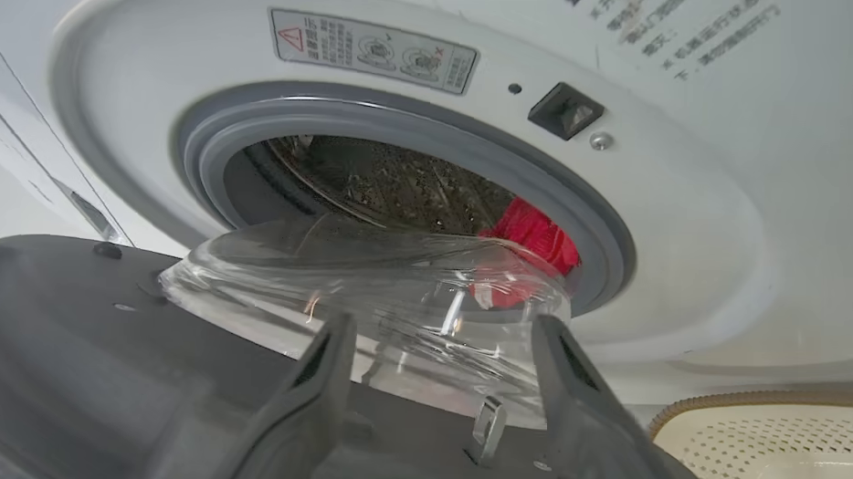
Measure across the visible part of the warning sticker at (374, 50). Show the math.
Actual size ≈ 7.9 cm
Edges: (272, 30), (473, 71)
Apparent size = √((473 - 272)² + (71 - 30)²) = 205 px
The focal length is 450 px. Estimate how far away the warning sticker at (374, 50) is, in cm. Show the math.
Distance from the camera = focal length × actual size / apparent size = 450 × 7.9 / 205 = 17.3 cm
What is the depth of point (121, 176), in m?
0.327
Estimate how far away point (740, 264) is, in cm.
23.9
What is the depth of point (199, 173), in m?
0.296
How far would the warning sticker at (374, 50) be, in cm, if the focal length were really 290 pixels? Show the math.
Distance from the camera = focal length × actual size / apparent size = 290 × 7.9 / 205 = 11.2 cm
